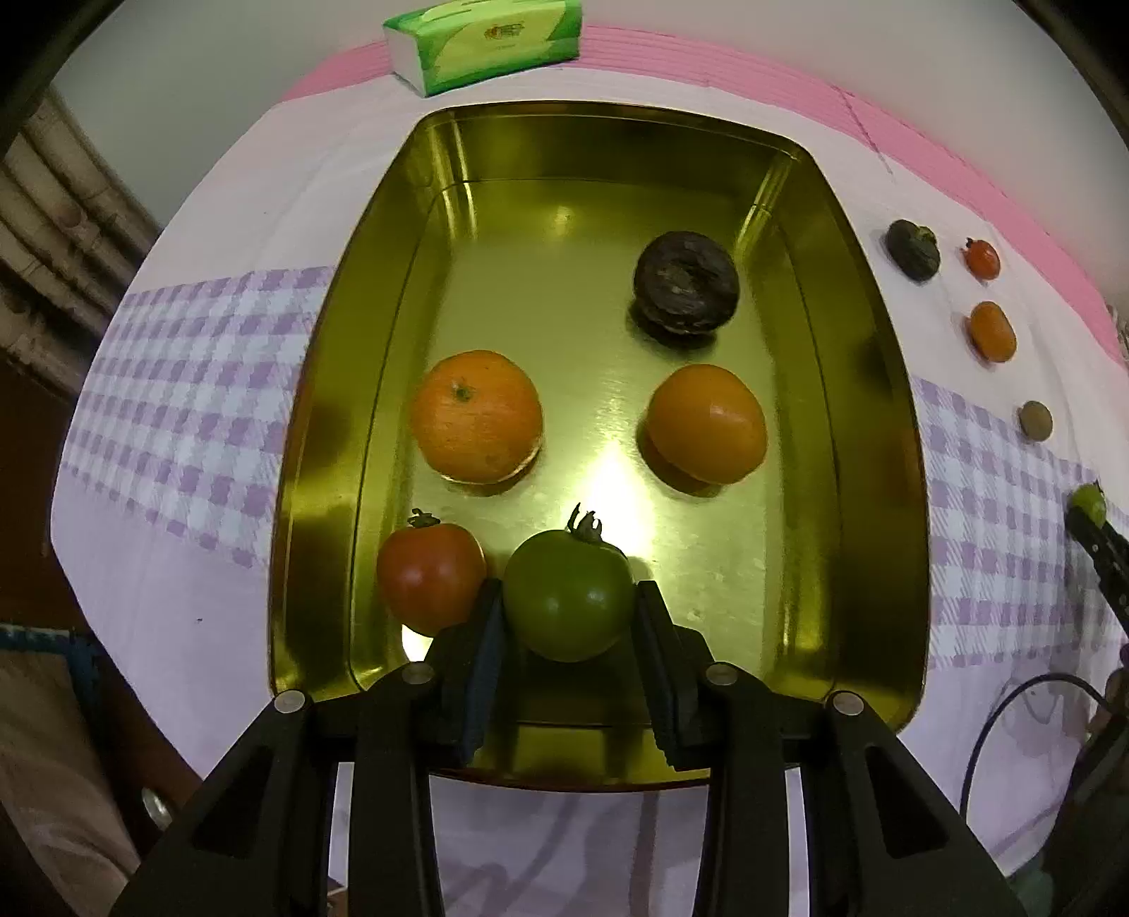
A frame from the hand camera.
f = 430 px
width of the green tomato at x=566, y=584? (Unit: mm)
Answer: ~35 millimeters
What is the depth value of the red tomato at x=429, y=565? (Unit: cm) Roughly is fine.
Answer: ~11 centimeters
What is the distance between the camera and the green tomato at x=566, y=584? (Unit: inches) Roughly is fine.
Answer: ~4 inches
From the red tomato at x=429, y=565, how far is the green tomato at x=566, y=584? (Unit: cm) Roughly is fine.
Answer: ~4 centimeters
